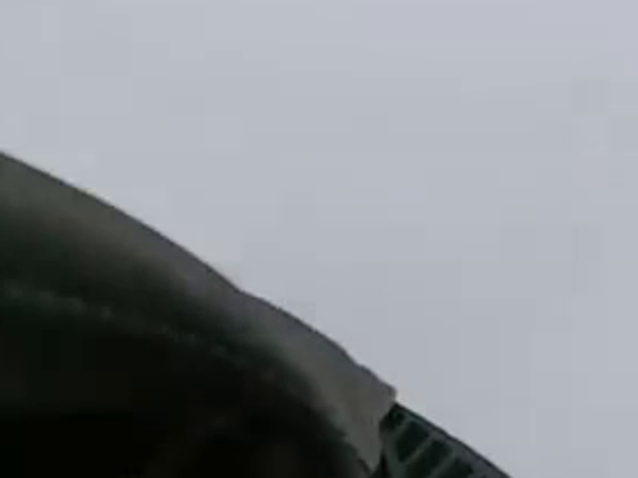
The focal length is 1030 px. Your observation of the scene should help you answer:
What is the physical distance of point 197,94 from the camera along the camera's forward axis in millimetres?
438

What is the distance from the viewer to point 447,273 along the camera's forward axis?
1.403ft

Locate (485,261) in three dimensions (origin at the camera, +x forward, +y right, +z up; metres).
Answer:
(0.425, 0.069, -0.010)

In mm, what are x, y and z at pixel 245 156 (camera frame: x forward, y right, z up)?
(437, -31, 35)

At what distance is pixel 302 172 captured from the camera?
434mm

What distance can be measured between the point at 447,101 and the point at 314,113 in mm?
56

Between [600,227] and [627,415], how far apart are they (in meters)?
0.080

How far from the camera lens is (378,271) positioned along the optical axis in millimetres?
432

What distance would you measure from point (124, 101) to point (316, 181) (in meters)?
0.088

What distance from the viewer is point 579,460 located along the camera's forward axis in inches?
16.79

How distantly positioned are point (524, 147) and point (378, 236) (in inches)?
2.81

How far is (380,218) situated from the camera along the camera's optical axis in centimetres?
43.0

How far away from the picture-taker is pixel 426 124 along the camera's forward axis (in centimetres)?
42.4

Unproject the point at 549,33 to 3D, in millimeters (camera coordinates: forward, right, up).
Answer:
(412, 94, 84)

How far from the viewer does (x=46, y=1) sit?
0.444m

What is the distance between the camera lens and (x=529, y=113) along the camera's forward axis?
1.365 feet
